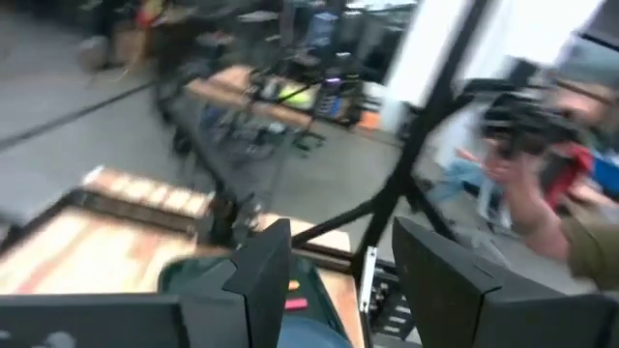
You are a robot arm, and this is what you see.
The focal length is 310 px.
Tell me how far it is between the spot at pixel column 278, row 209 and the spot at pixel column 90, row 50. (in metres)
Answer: 3.582 metres
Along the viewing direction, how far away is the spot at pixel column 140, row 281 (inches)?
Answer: 24.7 inches
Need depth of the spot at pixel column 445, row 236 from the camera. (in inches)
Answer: 31.4 inches
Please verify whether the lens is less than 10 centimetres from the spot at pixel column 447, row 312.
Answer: Yes
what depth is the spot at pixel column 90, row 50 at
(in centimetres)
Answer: 405.7 centimetres
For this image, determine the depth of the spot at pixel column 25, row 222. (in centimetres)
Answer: 63.3 centimetres
